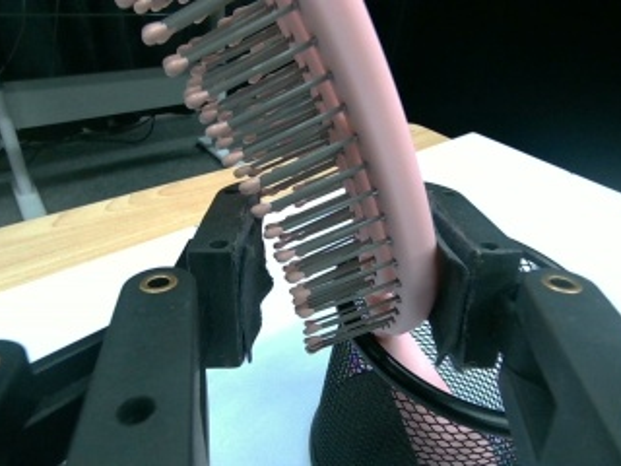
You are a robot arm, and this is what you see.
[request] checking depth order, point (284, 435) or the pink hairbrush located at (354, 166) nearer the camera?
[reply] pink hairbrush located at (354, 166)
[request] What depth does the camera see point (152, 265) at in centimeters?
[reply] 28.0
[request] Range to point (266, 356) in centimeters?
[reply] 23.1
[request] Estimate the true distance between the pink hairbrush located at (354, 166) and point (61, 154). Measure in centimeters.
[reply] 199.2
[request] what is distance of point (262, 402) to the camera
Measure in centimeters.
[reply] 20.7
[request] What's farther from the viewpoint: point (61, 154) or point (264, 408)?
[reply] point (61, 154)
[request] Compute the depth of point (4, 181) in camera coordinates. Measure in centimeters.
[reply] 155.9
